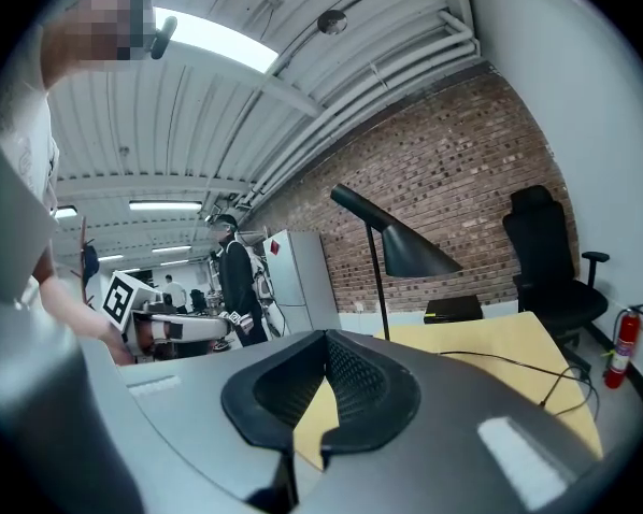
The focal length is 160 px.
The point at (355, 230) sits 1.86 m from the camera.
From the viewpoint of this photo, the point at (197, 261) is 4.36 m away.
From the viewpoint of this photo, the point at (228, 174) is 2.47 m away.
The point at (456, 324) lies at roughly 0.49 m from the camera.
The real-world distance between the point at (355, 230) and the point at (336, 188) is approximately 1.55 m.
